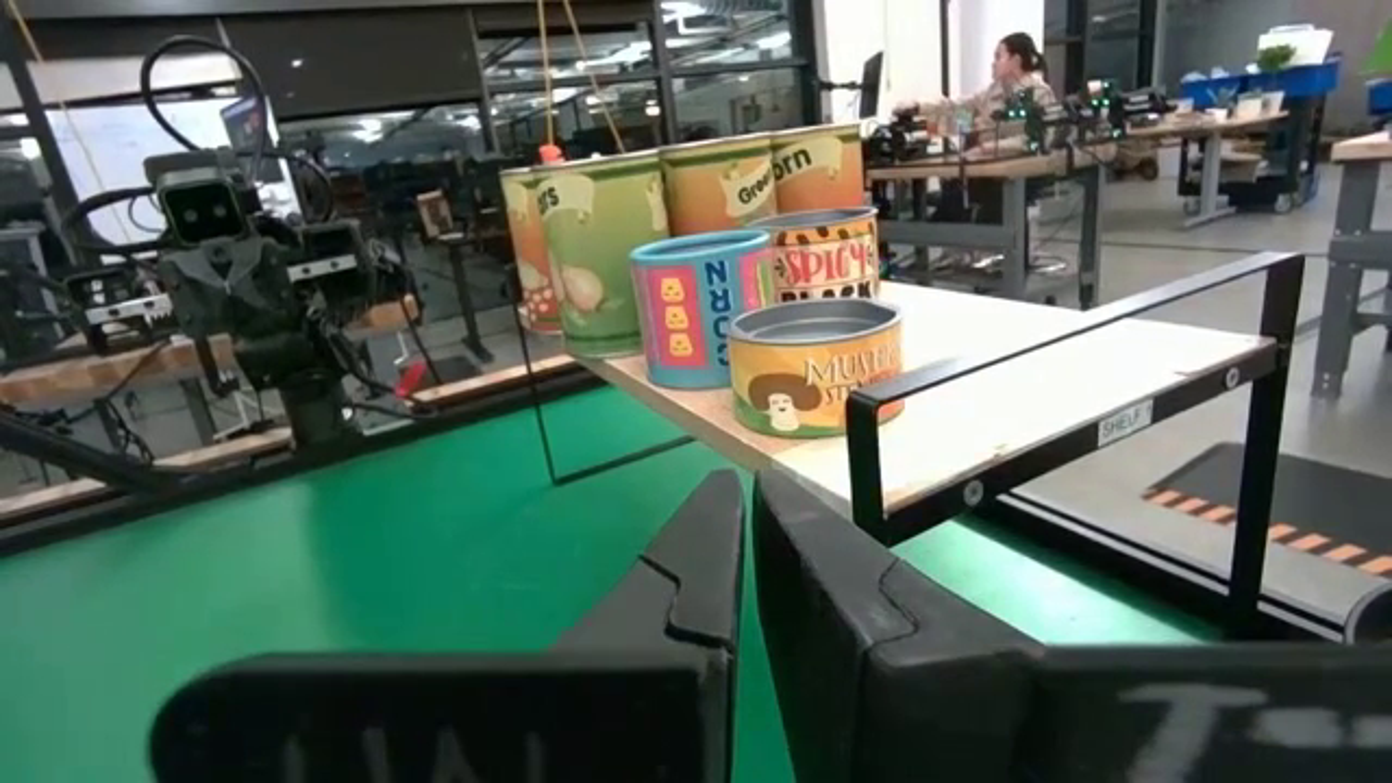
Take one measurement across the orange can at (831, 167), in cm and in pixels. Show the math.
True size: about 5.2 cm
Endpoints: (775, 173), (862, 164)
Size in pixels = sqrt((862 - 775)^2 + (173 - 164)^2) = 87 px
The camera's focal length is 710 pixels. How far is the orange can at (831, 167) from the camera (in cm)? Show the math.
Depth = focal length * true size / size in pixels = 710 * 5.2 / 87 = 42.4 cm
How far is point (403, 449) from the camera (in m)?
0.641
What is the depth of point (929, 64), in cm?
411.9
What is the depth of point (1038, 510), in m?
0.423
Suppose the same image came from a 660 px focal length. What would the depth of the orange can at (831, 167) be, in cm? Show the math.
Depth = focal length * true size / size in pixels = 660 * 5.2 / 87 = 39.4 cm
